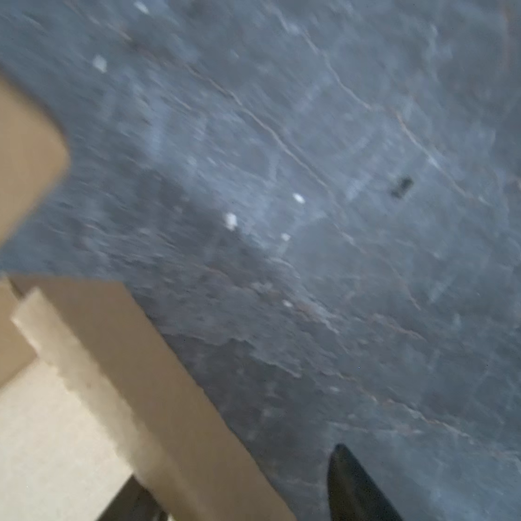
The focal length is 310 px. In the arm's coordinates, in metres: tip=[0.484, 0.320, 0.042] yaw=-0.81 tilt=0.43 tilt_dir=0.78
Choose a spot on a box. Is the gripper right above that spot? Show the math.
Box: pixel (12, 390)
Where the gripper would land: (248, 415)
Offset right in the image ≈ -0.091 m
Offset up in the image ≈ 0.010 m
Image right, in the arm's axes = (cos(yaw), sin(yaw)) = (cos(-0.81), sin(-0.81)) = (0.689, -0.724)
Image up, in the arm's axes = (-sin(yaw), cos(yaw)) = (0.724, 0.689)
Move = offset right * image right + offset up * image up = -0.091 * (0.689, -0.724) + 0.010 * (0.724, 0.689) = (-0.055, 0.073) m
Goal = tip + move = (0.484, 0.320) + (-0.055, 0.073) = (0.429, 0.393) m
Distance to move = sqrt((-0.055)^2 + 0.073^2) = 0.091 m
Lined up (within 0.02 m)? 0.091 >= 0.02, so no
